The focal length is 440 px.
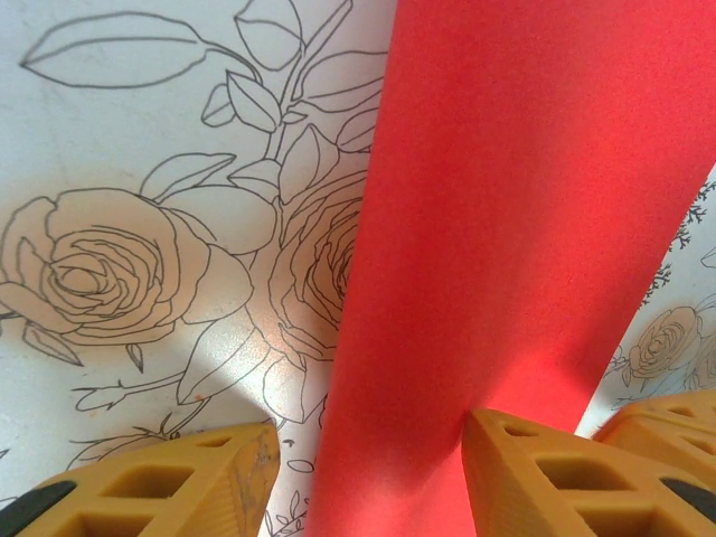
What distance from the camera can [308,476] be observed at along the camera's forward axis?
3.97 inches

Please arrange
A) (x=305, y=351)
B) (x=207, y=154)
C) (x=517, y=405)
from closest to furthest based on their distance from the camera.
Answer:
(x=207, y=154) → (x=305, y=351) → (x=517, y=405)

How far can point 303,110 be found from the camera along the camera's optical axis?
65 mm

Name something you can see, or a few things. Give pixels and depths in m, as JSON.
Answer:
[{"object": "sheet", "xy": [503, 224], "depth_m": 0.076}]

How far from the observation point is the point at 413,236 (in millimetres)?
71

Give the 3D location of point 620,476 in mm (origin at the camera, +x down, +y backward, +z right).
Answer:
(30, -64, 39)

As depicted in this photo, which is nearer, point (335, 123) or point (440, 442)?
point (335, 123)

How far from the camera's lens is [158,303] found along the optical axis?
0.229 feet

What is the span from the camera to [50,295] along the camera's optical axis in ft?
0.21

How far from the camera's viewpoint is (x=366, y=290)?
76 mm

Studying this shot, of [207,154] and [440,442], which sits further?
[440,442]

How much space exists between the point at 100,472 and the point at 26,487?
2.1 cm

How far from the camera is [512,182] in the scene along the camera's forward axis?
7.3cm

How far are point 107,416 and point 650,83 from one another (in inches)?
4.48

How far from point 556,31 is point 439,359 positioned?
2.24 inches

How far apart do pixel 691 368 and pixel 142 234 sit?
16.9cm

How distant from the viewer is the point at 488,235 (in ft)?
0.25

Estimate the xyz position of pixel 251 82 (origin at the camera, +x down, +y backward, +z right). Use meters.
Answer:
(-0.026, -0.060, -0.014)
